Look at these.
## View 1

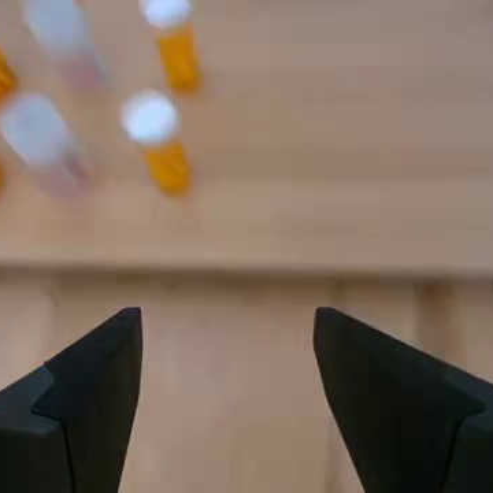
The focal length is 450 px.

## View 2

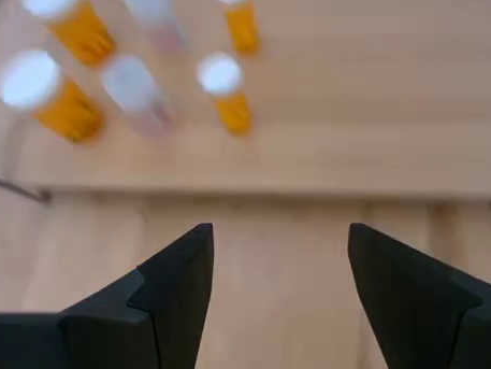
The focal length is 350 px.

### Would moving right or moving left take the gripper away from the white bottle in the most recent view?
Right

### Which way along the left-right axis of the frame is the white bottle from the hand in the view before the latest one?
Left

